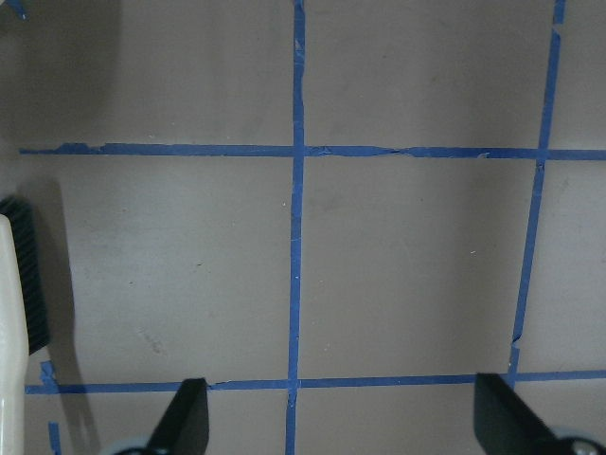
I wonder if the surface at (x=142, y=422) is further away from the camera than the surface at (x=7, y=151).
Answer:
yes
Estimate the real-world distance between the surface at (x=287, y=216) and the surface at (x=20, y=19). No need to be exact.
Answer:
roughly 28 cm
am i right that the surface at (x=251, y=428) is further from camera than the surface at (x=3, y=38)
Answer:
yes
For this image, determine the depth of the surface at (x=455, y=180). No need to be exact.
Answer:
Somewhere near 43 cm.
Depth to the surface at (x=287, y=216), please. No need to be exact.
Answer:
The camera is 42 cm from the surface at (x=287, y=216).
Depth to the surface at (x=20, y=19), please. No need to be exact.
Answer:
Close to 37 cm.
